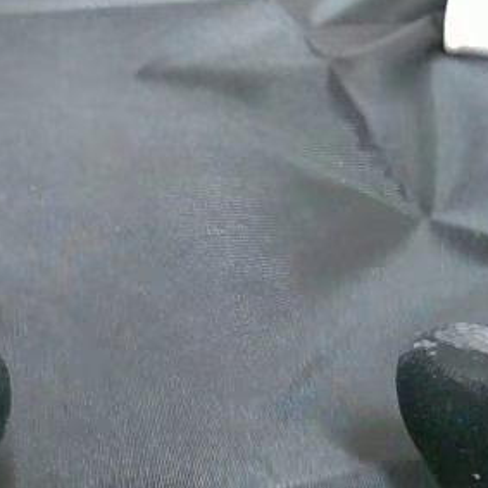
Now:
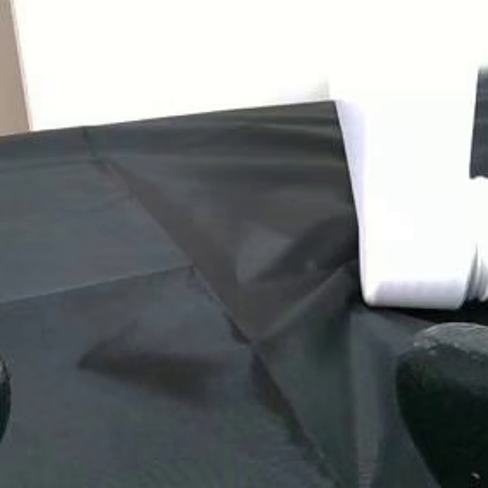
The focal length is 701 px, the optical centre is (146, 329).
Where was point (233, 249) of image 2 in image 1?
out of view
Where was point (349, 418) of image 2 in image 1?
[425, 133]
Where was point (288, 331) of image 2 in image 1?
[366, 63]
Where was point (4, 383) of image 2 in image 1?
on the gripper
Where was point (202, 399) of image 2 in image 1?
[272, 106]
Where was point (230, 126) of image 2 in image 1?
out of view
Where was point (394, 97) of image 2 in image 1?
out of view
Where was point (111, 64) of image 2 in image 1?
out of view
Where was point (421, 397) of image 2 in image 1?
on the gripper
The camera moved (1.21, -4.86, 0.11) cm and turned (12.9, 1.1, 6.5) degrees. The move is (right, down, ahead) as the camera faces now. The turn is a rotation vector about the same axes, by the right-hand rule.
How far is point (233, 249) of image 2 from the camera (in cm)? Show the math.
Match in image 1: out of view, so can't triangulate
Depth by eye ~ 35.6 cm
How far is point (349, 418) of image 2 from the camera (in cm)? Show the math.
Match in image 1: (425, 133)
Lens distortion: small
Corrected for the turn = (425, 133) rotated by (-12.9, -1.1, -6.5) degrees = (385, 268)
Shift in y = 268 - 418 = -150 px
Pixels from centre = 268 - 329 = -61 px
Depth = (focal length * move down - pixels from centre * move ahead) / shift = (701 * (-4.86) - (-61) * 0.11) / (-150) = (-3406.86 - (-6.71)) / (-150) = -3400.15 / (-150) = 22.7 cm
